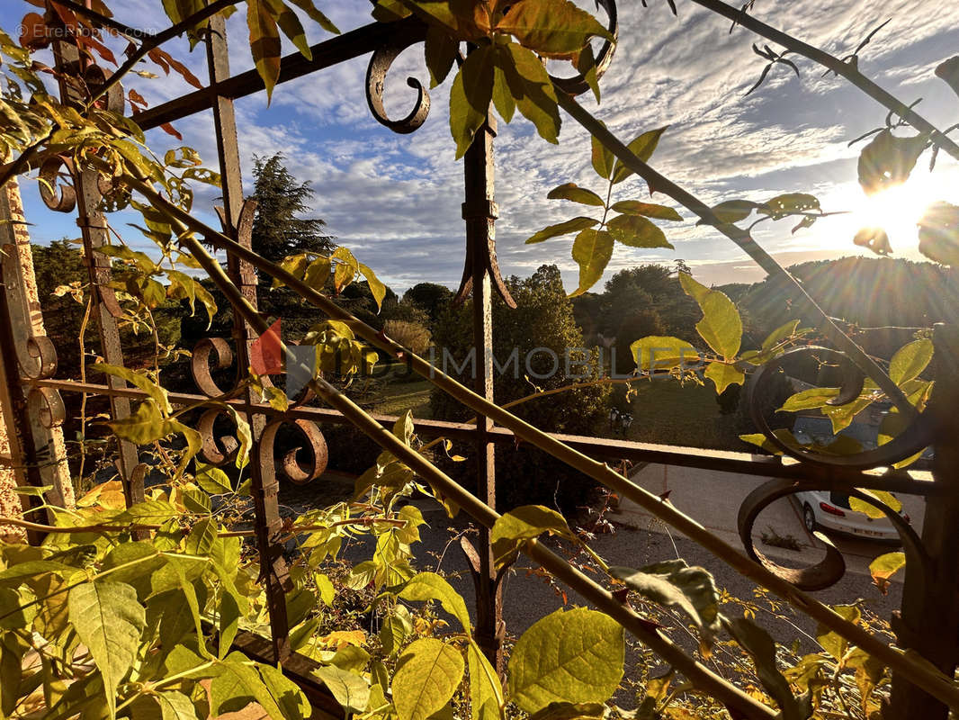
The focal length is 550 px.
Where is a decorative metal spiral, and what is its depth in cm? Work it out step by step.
Position in the image: (833, 478)
Endpoints: (828, 347), (833, 581)
Span in pixels = sqrt((833 - 828)^2 + (581 - 347)^2) = 234 px
True span ≈ 19.9 cm
Distance from the camera = focal length * true span / span in pixels = 550 * 19.9 / 234 = 46.8 cm
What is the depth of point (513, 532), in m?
0.31
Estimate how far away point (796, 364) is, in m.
0.46
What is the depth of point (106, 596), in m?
0.41
